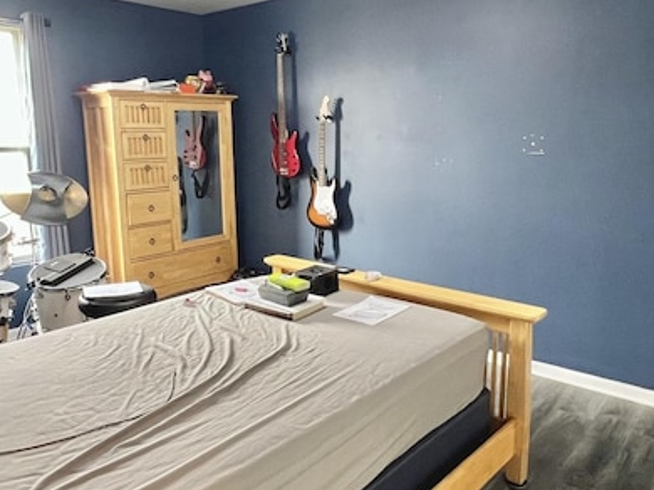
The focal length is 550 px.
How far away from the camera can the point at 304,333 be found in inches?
80.9

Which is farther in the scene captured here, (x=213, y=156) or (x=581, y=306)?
(x=213, y=156)

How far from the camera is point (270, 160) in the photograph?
4.58 m

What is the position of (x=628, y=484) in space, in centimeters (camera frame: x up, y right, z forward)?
(-97, 122, 224)

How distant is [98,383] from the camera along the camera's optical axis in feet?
5.61

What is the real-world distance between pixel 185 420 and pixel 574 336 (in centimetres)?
240

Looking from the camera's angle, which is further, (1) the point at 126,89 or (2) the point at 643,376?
(1) the point at 126,89

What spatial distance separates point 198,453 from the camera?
51.6 inches

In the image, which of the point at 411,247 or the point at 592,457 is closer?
the point at 592,457

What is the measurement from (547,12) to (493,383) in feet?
6.64

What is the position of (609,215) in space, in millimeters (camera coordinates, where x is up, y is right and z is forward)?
(157, 1499, 2889)

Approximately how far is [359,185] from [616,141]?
1725mm

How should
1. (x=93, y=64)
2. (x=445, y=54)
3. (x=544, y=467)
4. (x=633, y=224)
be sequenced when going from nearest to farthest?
1. (x=544, y=467)
2. (x=633, y=224)
3. (x=445, y=54)
4. (x=93, y=64)

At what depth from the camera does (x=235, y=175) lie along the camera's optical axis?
4.85 meters

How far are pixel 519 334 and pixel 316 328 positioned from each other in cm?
77

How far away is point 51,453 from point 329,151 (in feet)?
10.1

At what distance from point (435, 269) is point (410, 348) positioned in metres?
1.85

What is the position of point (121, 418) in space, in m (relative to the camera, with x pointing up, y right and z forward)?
(-0.47, -0.55, 1.51)

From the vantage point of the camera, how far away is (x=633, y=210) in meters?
2.81

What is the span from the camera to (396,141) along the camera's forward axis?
3.71 m

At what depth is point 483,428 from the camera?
2.12 m

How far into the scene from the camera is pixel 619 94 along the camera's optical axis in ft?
9.06

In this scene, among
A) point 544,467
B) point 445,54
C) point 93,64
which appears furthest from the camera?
point 93,64
